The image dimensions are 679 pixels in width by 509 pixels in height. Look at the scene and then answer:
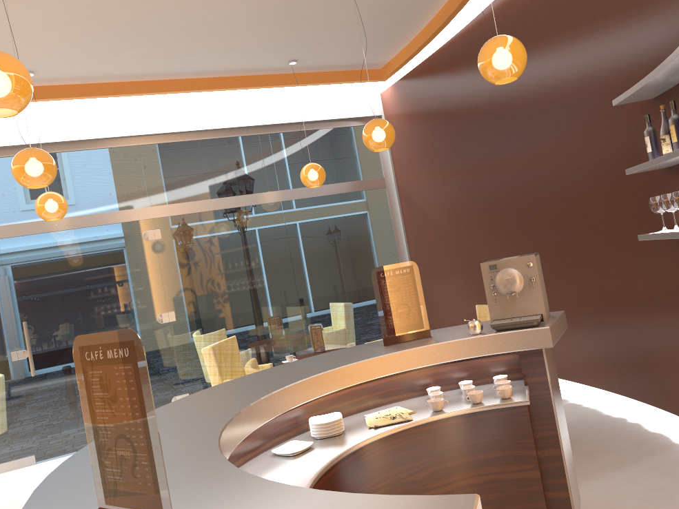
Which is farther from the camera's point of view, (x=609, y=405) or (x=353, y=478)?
(x=609, y=405)

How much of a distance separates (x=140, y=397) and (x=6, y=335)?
6.40 meters

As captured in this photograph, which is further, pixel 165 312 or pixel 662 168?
pixel 165 312

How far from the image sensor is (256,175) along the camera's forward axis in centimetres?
786

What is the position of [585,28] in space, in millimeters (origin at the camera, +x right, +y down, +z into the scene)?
(1842, -1692, 4567)

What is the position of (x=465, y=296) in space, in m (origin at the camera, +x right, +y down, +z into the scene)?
(1.52, 0.51, 7.35)

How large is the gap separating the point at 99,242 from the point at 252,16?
318 cm

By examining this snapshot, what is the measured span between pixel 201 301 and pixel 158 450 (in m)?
6.44

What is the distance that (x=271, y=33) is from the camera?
6.22m

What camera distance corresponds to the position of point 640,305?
4506 mm

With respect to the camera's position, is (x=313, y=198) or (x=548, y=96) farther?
(x=313, y=198)

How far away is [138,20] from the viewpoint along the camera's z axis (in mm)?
5392

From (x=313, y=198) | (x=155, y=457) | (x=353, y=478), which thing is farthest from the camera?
(x=313, y=198)

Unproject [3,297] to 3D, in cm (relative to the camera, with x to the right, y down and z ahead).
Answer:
(-367, 48, 669)

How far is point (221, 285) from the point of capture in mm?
7578

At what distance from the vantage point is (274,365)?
774 centimetres

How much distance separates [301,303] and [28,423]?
339 cm

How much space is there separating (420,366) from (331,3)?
406cm

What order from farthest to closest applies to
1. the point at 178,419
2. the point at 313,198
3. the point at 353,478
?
the point at 313,198 → the point at 353,478 → the point at 178,419

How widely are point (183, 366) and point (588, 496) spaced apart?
16.6 feet

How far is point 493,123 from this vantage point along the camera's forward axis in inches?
246

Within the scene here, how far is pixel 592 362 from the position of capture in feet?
17.5

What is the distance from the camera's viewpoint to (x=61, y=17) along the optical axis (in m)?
5.09
